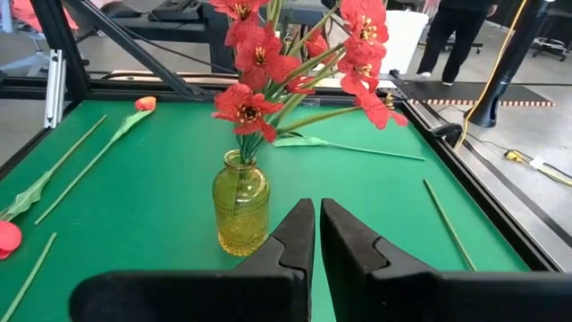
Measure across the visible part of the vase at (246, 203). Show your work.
True size ~ 5.7 cm
Edges: (214, 203), (268, 203)
Size in pixels = 268 - 214 = 54 px
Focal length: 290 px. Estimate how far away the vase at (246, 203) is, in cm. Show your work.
Depth = focal length * true size / size in pixels = 290 * 5.7 / 54 = 30.6 cm
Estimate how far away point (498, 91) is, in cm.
244.1
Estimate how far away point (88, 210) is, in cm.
38.8
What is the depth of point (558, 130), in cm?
260.0
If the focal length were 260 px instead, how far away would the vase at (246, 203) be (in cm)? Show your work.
Depth = focal length * true size / size in pixels = 260 * 5.7 / 54 = 27.4 cm
